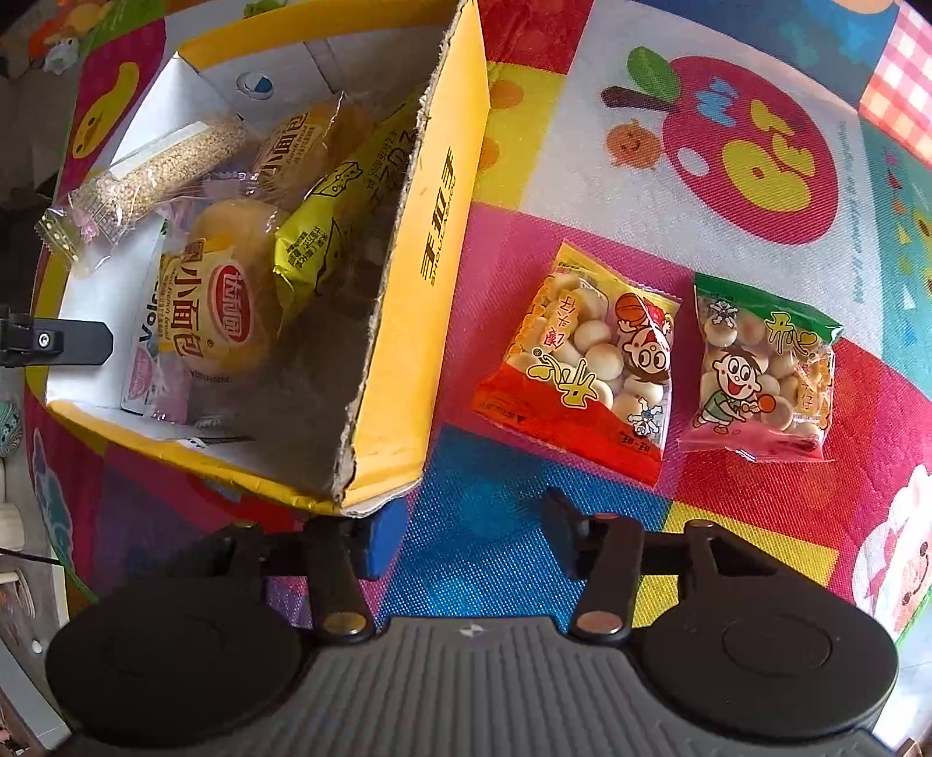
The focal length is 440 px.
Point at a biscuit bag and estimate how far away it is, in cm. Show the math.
Pixel: (581, 382)
Edges: (519, 327), (671, 405)
Span in pixels = √((671 − 519)² + (405 − 327)²) = 171 px
True span ≈ 6.3 cm
Distance = focal length × true span ÷ span in pixels = 440 × 6.3 ÷ 171 = 16.2 cm
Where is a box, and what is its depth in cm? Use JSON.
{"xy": [364, 458], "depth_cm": 9.6}
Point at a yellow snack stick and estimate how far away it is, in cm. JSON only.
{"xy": [312, 237], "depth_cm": 12.2}
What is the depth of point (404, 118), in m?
0.149
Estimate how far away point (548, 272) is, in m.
0.176
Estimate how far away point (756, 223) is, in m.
0.165
